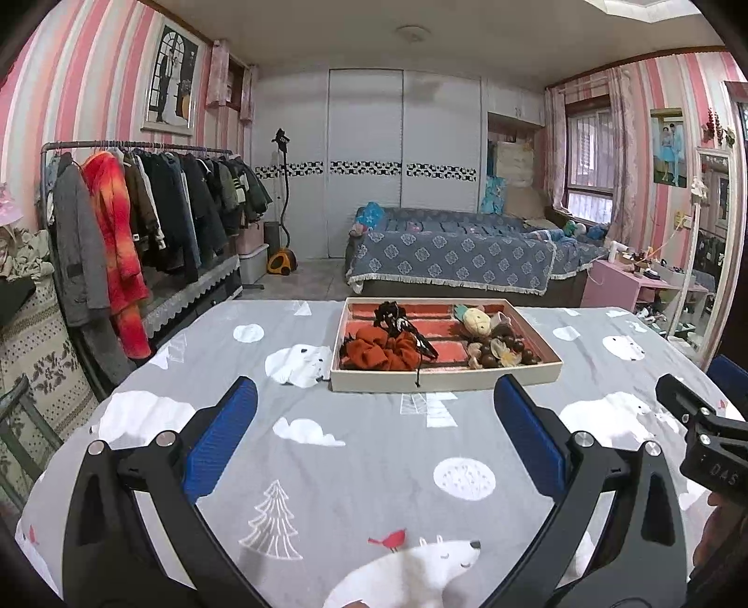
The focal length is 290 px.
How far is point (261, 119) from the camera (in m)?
3.010
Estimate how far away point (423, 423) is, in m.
0.309
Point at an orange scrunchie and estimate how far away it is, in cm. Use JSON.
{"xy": [372, 349], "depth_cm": 36.8}
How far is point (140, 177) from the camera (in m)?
0.960
